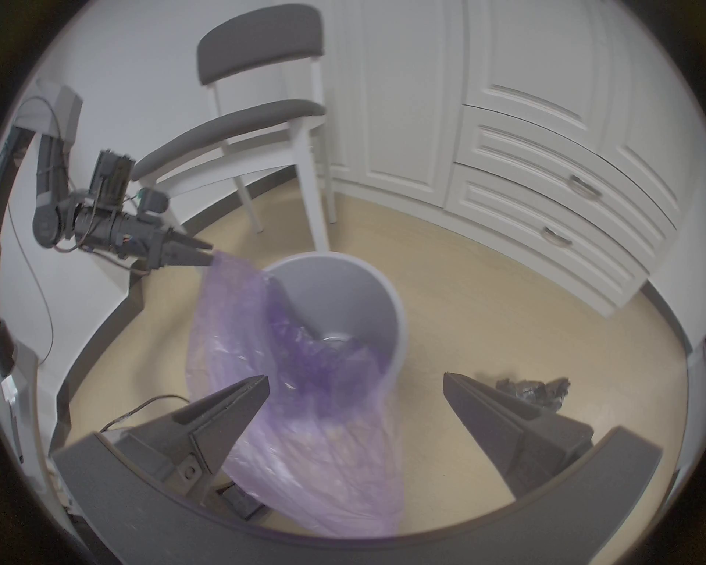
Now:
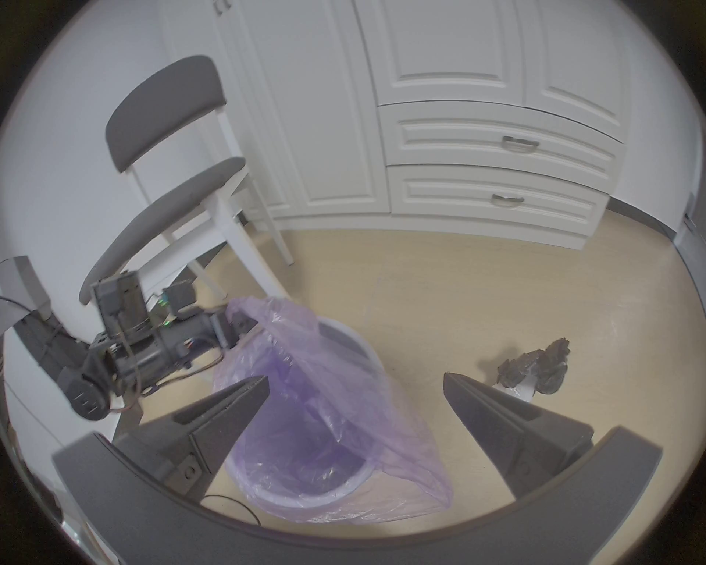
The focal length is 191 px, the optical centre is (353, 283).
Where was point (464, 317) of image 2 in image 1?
[479, 328]
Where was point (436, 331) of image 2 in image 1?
[448, 330]
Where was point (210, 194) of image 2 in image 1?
[296, 118]
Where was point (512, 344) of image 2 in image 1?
[514, 370]
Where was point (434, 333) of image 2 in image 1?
[446, 331]
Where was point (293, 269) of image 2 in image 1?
[333, 229]
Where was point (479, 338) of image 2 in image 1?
[486, 352]
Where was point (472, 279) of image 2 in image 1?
[498, 297]
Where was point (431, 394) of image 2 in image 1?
[424, 384]
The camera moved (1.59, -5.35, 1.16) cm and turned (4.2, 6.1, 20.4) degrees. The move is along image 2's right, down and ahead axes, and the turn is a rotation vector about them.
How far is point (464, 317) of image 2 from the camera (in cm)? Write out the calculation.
Match in image 1: (479, 328)
Lens distortion: too large to triangulate
Depth by eye ≈ 44.8 cm
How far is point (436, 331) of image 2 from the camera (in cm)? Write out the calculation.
Match in image 1: (448, 330)
Lens distortion: too large to triangulate
Depth by eye ≈ 44.4 cm
